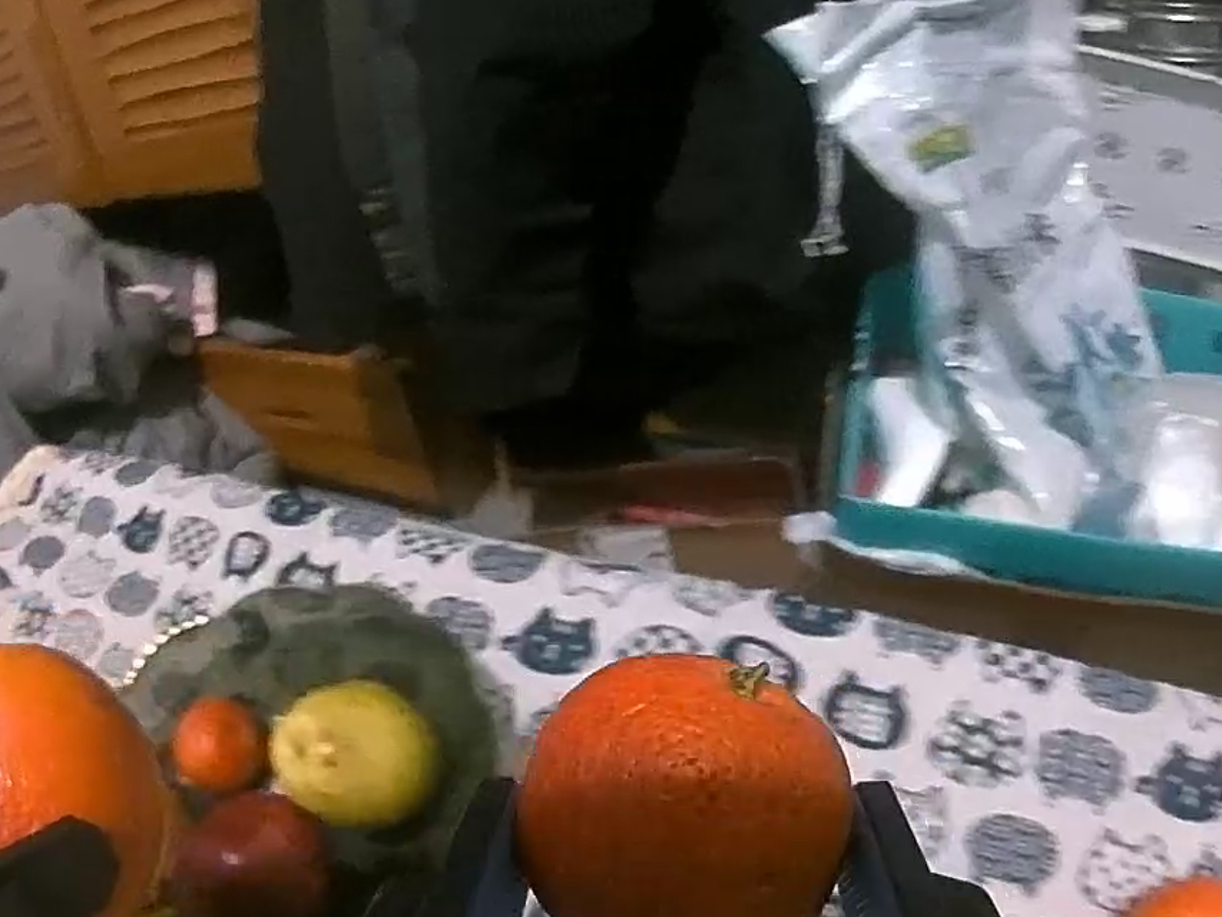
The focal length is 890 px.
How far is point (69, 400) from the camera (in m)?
0.741
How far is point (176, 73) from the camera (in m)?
0.635
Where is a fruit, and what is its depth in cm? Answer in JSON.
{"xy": [684, 811], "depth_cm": 10.1}
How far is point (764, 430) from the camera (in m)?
0.862
